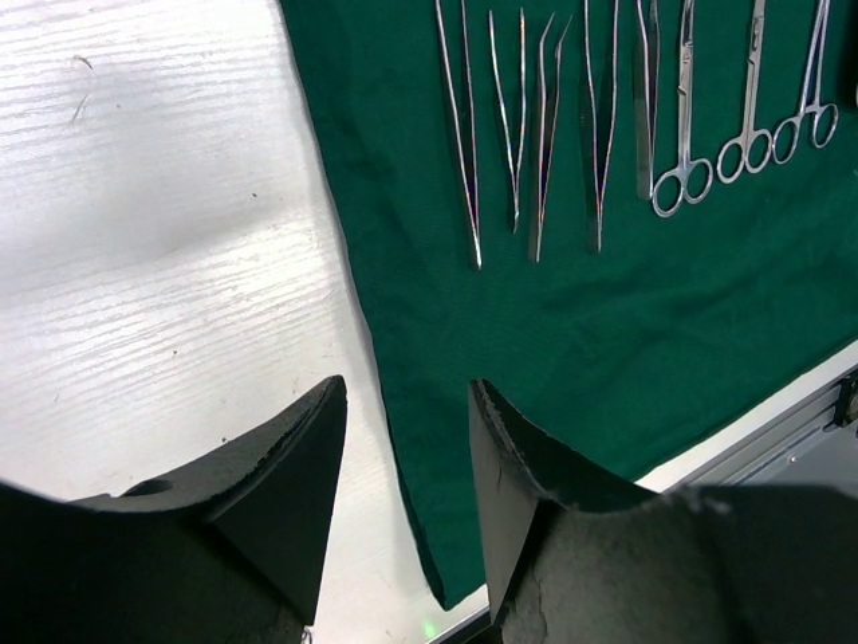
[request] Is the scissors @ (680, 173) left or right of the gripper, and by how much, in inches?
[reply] right 6.2 in
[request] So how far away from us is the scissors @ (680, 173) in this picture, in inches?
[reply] 12.7 in
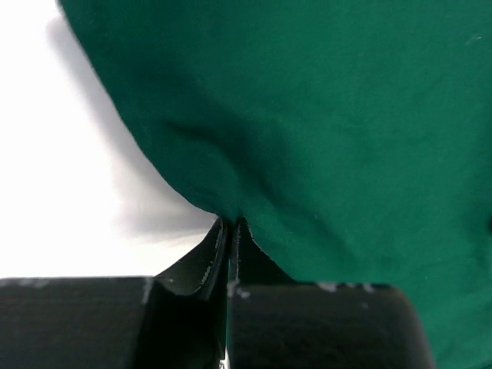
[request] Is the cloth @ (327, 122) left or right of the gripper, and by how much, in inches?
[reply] right 1.7 in
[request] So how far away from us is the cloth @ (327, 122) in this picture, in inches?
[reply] 5.5 in
